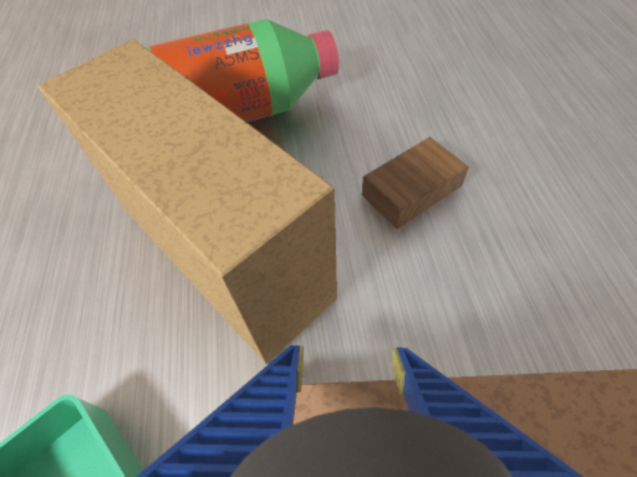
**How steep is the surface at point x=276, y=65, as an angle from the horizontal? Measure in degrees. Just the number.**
54

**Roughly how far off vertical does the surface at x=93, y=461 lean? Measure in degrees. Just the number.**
90

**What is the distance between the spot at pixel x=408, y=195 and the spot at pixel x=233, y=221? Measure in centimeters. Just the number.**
12.5

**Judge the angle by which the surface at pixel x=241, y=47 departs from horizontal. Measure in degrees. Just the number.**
25

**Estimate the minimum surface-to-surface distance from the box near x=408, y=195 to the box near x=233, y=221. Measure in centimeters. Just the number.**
5.6

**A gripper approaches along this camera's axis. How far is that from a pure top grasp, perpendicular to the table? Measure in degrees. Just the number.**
34

